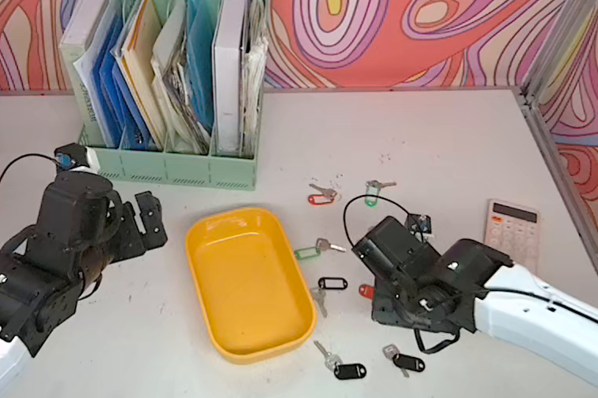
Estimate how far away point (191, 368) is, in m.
0.876
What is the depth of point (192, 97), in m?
1.026
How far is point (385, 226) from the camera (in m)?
0.657
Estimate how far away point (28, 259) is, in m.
0.554
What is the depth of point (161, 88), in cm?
96.9
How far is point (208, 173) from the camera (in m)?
1.040
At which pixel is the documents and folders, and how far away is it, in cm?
(156, 72), 94.7 cm
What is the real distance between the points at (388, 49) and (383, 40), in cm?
3.2
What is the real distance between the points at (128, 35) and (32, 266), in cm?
50.5
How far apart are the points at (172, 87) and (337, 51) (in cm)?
41.4
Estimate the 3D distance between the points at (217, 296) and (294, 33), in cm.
54.6
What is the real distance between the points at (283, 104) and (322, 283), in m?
0.435
